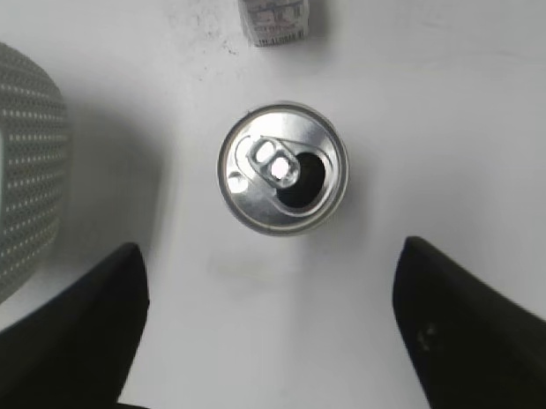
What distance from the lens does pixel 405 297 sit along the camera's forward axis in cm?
11.3

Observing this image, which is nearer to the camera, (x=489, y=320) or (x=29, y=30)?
(x=489, y=320)

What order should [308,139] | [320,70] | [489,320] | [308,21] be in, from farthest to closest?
[320,70]
[308,21]
[308,139]
[489,320]

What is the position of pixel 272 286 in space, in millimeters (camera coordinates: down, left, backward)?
(59, 1, -311)

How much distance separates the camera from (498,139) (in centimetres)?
29.4

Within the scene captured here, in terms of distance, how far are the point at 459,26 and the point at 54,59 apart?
0.922 feet

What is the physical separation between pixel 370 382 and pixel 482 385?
0.255 metres

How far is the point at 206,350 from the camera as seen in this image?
318 millimetres

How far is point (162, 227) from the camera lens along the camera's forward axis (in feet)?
1.024

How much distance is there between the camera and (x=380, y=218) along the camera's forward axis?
0.303 meters

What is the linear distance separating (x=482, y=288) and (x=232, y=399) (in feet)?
0.880

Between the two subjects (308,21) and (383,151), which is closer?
(308,21)

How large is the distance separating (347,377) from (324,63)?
0.222m

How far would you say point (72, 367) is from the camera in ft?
0.267

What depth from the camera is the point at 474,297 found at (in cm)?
8.8

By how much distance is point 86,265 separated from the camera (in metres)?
0.318

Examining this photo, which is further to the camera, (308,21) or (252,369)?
(252,369)

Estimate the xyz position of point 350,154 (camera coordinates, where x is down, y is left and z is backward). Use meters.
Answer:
(-0.035, -0.054, -0.300)

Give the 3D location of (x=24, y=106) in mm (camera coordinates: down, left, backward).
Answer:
(-47, 119, -208)

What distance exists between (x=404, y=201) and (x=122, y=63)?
0.220 m

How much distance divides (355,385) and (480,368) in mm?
257

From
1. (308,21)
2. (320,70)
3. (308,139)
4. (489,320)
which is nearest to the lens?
(489,320)

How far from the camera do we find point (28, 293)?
0.322 m
